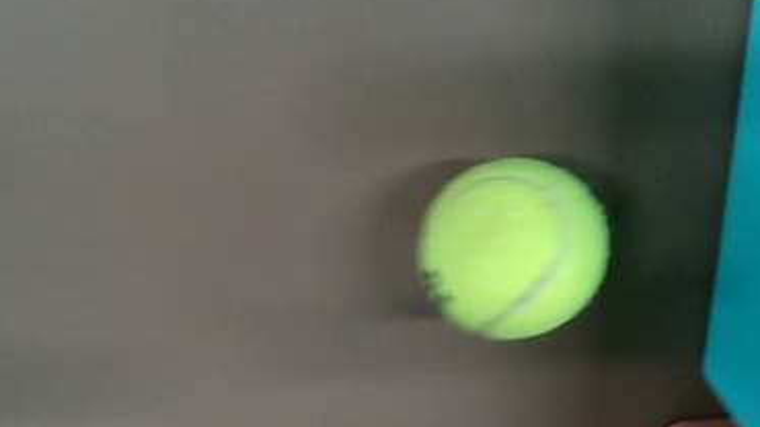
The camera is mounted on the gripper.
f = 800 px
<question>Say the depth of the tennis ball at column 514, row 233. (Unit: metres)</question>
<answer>Approximately 0.28 metres</answer>
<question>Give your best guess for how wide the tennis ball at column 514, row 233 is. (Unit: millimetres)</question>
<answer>Approximately 71 millimetres</answer>
